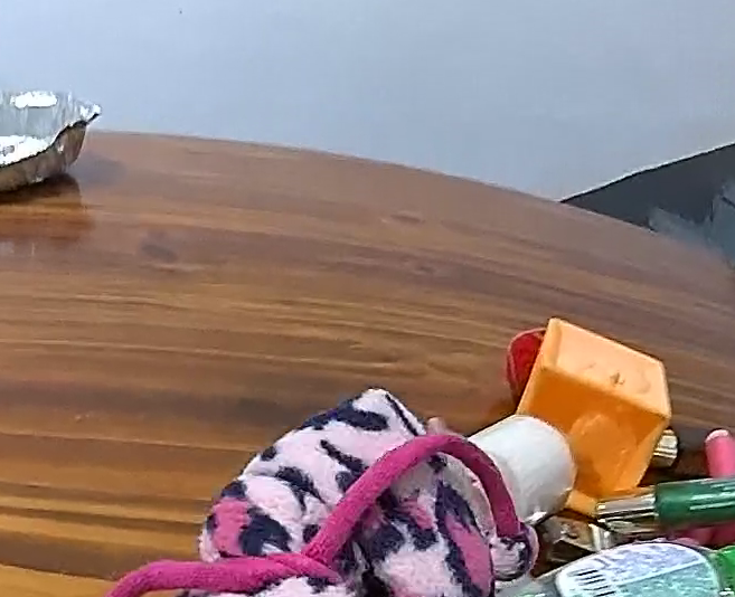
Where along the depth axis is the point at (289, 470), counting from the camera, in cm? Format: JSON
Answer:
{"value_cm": 11.4}
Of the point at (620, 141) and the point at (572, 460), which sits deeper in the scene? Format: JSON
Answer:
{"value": "point at (620, 141)"}
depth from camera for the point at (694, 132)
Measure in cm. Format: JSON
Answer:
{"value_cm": 191.9}
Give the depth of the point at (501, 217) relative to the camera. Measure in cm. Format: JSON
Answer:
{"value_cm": 65.2}
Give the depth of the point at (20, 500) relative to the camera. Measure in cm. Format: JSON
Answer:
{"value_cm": 19.7}
